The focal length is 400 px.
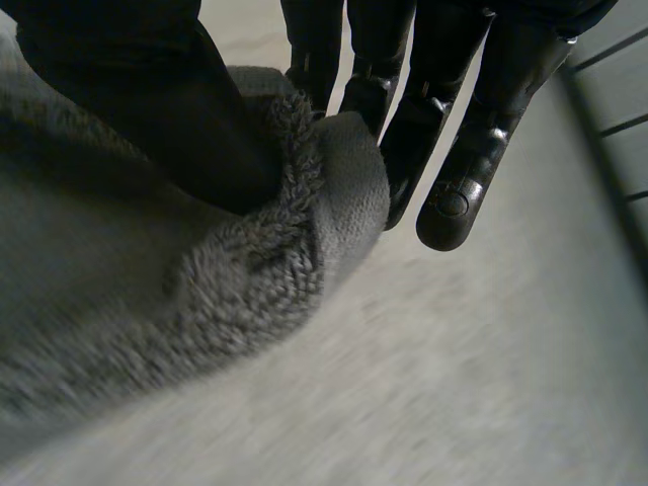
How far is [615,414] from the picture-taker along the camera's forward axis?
1.247 metres

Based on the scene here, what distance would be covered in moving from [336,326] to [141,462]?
1.119ft

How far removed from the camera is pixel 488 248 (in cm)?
100.1

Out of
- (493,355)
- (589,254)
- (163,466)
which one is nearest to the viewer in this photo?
(163,466)

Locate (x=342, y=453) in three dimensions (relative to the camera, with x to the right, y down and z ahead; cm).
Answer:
(3.6, 34.5, 64.1)

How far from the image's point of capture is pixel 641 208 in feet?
5.000

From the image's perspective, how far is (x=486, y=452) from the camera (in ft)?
2.792

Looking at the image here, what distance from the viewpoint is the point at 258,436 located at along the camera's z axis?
563 mm

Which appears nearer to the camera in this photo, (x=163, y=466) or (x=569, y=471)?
(x=163, y=466)

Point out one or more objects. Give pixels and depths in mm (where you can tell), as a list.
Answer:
- tabletop (456, 385): 833 mm
- cloth (153, 305)

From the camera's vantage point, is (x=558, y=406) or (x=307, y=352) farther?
(x=558, y=406)

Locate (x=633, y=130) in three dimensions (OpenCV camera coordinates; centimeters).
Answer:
(111.2, -39.0, 140.3)

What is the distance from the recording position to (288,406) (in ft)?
1.965

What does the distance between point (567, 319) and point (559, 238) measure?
0.250 meters

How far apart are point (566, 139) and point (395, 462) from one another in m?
1.281

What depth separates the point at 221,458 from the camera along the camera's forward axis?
527 millimetres

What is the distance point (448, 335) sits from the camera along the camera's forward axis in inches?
33.38

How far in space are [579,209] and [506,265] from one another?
565 millimetres
